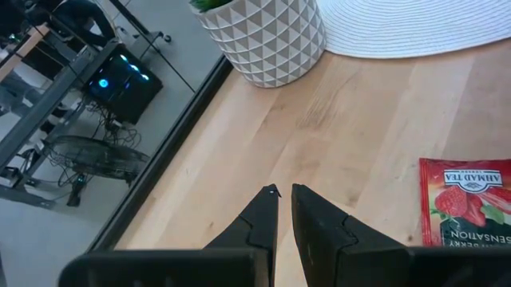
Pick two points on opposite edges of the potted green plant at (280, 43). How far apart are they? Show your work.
True size ≈ 13.4 cm
Edge pixels: (217, 43), (325, 43)
Apparent size = 325 - 217 = 108 px
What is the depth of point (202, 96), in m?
0.389
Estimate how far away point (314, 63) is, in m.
0.325
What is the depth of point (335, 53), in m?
0.324
